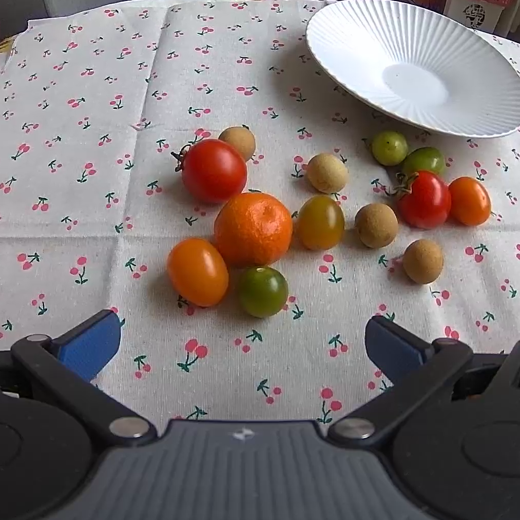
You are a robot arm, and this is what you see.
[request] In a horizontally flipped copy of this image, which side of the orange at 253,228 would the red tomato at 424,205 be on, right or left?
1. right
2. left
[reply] 2.
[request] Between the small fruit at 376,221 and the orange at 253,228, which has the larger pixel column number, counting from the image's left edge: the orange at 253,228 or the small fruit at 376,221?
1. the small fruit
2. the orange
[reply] 1.
